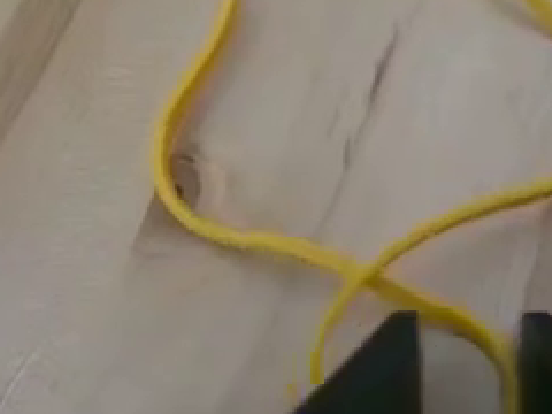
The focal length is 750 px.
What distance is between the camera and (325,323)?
0.12 meters

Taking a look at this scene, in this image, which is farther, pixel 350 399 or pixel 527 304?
pixel 527 304

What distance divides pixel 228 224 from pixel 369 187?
0.079ft

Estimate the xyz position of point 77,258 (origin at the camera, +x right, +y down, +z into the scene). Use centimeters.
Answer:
(-3.2, 0.9, 13.1)

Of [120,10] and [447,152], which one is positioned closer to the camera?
[447,152]

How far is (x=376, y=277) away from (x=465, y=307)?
0.01 m

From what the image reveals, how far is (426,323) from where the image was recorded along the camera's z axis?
11.2cm

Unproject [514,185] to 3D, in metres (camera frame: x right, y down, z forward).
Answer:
(0.039, -0.004, 0.118)

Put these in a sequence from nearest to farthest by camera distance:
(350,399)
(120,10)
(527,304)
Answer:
(350,399) < (527,304) < (120,10)

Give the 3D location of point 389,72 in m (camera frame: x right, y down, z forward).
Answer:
(0.021, -0.024, 0.133)

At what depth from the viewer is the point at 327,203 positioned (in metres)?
0.12

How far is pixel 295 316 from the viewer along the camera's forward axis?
0.12 metres

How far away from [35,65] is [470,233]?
3.49 inches

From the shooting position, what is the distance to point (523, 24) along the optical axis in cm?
13.1

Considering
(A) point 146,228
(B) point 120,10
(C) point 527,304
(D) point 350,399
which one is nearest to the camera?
(D) point 350,399

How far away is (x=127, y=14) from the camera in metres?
0.15

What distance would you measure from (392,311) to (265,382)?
0.02m

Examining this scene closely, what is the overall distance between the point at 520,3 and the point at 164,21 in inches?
2.67

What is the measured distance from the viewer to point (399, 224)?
0.12 metres

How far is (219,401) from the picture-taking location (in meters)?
0.11

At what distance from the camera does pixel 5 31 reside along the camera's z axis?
0.512 feet

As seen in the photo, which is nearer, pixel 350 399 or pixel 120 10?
pixel 350 399

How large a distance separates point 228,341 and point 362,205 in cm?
3.0
